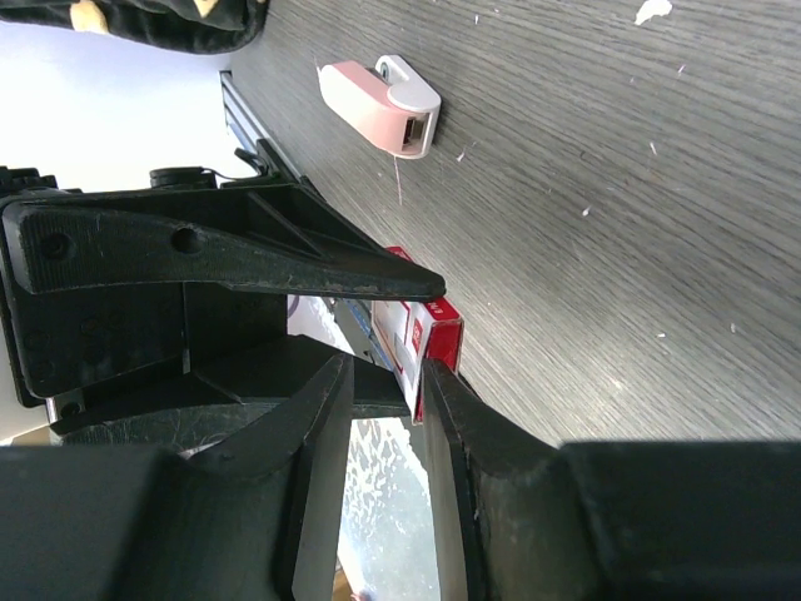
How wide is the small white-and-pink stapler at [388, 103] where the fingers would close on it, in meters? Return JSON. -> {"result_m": 0.061}
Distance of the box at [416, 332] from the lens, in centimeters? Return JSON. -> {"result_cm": 16.2}
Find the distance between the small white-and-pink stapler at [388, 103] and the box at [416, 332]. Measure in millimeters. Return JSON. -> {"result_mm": 123}
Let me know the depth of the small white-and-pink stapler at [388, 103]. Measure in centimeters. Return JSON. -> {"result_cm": 22.8}
